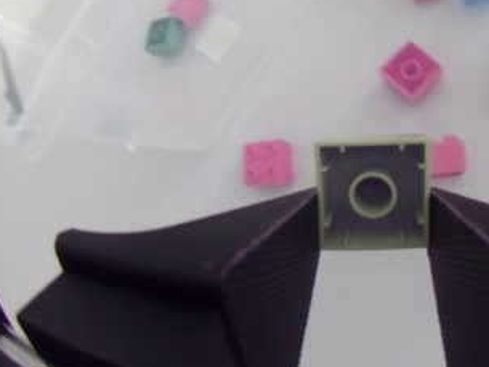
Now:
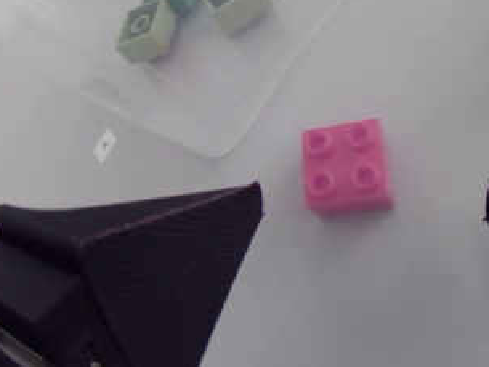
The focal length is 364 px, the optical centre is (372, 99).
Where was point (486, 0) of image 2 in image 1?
[365, 51]
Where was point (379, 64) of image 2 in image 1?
[291, 98]
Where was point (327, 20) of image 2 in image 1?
[264, 63]
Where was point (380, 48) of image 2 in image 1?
[293, 87]
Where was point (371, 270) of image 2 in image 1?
hidden
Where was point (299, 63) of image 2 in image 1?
[246, 94]
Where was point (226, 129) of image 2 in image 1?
[207, 135]
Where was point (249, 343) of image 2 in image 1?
hidden
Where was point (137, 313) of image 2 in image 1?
on the gripper
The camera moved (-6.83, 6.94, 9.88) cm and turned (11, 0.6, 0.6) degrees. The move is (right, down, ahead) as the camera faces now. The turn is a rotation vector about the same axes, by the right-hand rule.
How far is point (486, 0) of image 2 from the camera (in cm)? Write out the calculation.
Same point in image 1: (365, 51)
Lens distortion: too large to triangulate
Estimated depth ≈ 18.1 cm
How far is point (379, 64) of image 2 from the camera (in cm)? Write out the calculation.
Same point in image 1: (291, 98)
Lens distortion: small
With the camera's turn undone = (291, 98) rotated by (-11, -0.6, -0.6) degrees = (286, 170)
Shift in y = 170 − 64 = 106 px
Pixels from centre = 170 − 99 = 71 px
Depth = (focal length × move down − pixels from centre × move ahead) ÷ shift = (364 × 6.94 − 71 × 9.88) ÷ 106 = (2526.16 − 701.48) ÷ 106 = 1824.68 ÷ 106 = 17.2 cm
